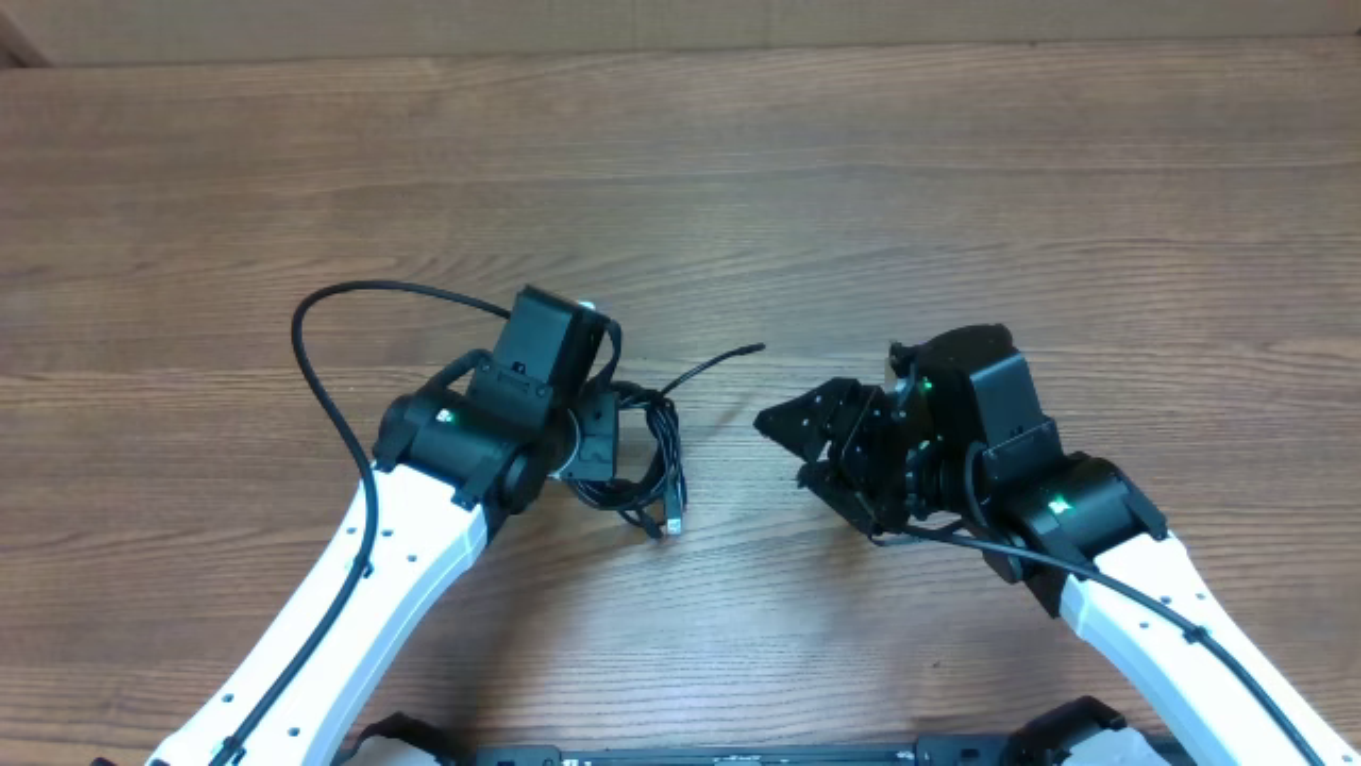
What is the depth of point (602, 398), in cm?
68.9
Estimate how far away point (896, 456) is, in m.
0.66
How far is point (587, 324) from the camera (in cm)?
58.8
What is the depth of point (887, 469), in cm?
65.9
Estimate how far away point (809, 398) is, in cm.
70.9
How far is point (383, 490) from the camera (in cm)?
49.0
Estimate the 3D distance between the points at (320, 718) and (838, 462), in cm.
36.1
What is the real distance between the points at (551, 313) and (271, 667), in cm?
23.9
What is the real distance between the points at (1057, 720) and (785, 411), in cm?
29.8
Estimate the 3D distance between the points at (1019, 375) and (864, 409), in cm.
12.7
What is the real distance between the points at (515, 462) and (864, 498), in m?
0.27
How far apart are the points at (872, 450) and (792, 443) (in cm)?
5.6
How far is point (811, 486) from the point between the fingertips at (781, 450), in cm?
3.7
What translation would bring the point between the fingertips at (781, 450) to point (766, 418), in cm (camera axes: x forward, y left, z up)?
-2.3, 1.4, 2.6
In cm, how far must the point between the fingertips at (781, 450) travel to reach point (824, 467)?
3.8
